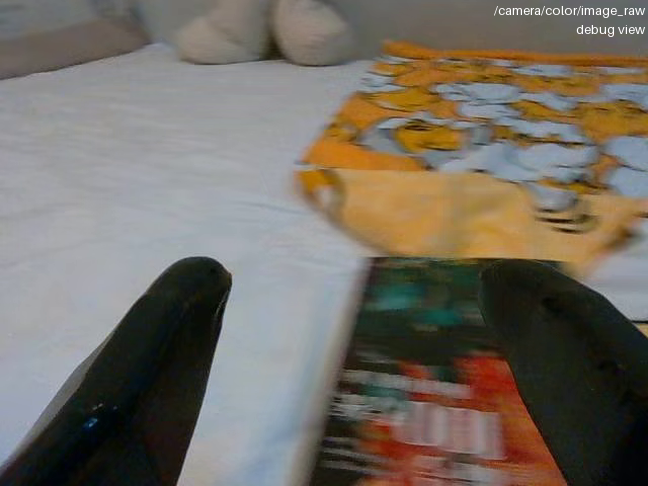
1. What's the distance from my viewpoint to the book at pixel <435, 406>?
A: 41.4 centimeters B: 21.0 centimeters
B
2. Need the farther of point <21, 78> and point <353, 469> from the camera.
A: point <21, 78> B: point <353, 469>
A
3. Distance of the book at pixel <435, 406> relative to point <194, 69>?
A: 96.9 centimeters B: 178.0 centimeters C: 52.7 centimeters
A
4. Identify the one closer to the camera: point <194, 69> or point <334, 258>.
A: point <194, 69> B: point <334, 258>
B
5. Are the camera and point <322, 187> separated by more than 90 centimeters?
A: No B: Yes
A
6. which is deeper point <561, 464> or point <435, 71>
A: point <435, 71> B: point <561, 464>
A
